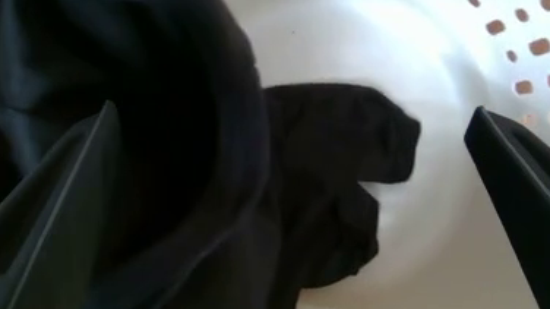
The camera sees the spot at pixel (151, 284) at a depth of 15.0 cm.
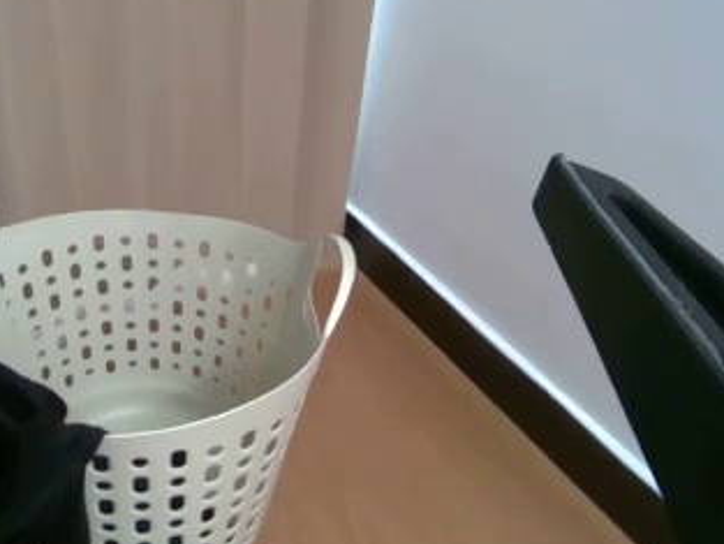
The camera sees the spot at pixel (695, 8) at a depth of 81.0 cm.
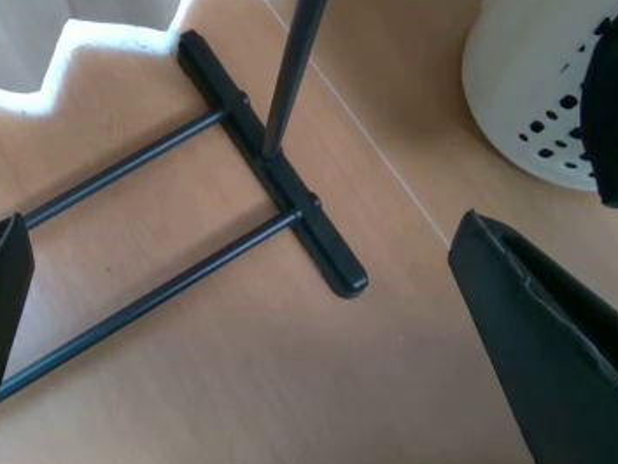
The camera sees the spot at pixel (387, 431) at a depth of 67.8 cm.
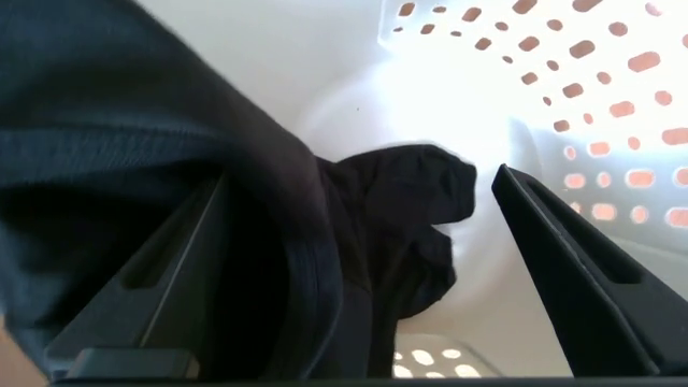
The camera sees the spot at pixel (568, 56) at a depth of 31.8 cm.
